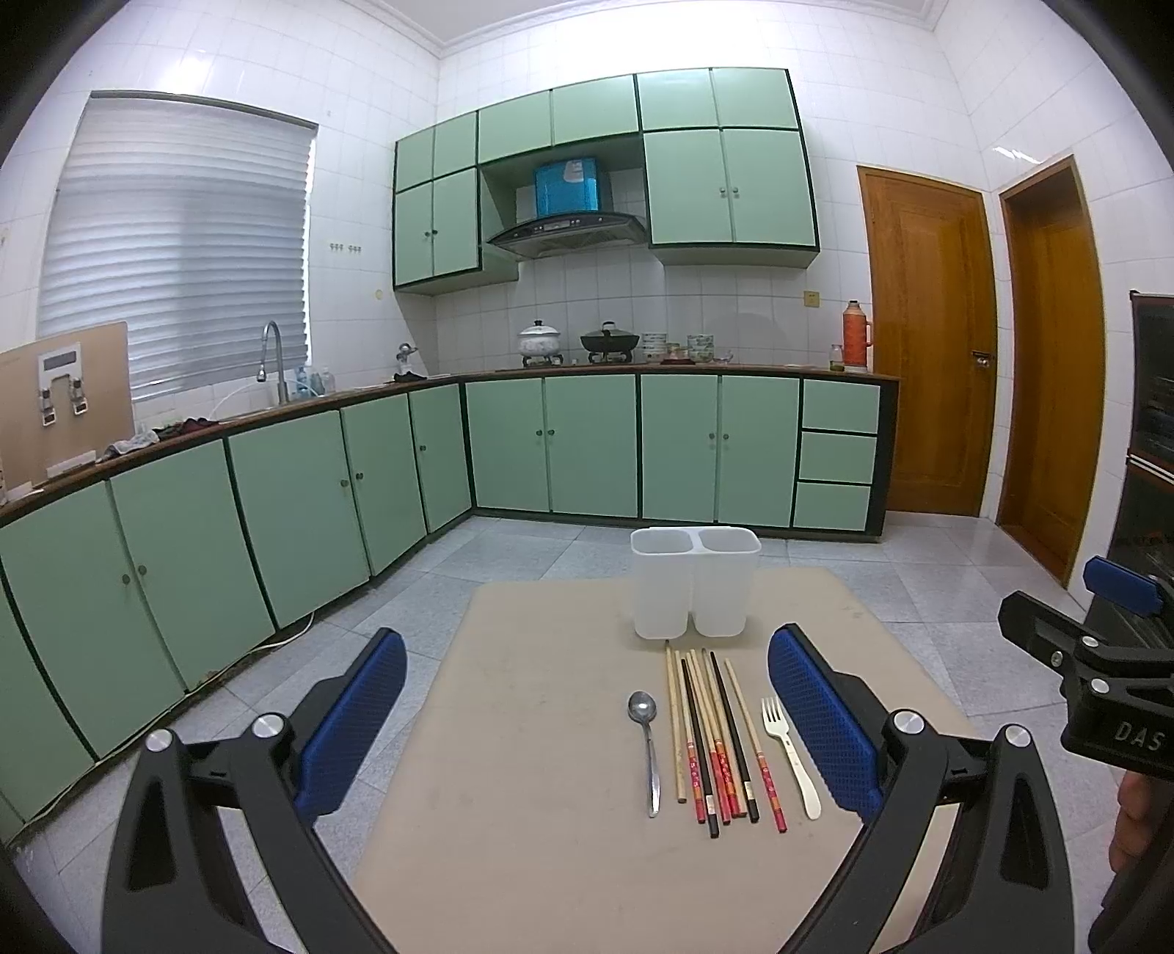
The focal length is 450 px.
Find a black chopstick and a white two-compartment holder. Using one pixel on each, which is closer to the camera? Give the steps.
Black chopstick: at (743, 770), depth ≈ 32.7 cm
White two-compartment holder: at (698, 571), depth ≈ 50.2 cm
Comparison: 32.7 < 50.2
Closer to the camera: black chopstick
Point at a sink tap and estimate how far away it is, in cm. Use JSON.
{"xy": [283, 389], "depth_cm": 159.7}
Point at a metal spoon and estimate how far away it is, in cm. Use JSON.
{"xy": [642, 707], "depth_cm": 41.8}
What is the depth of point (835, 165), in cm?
169.8
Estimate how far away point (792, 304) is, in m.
2.081
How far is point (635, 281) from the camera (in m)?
2.311
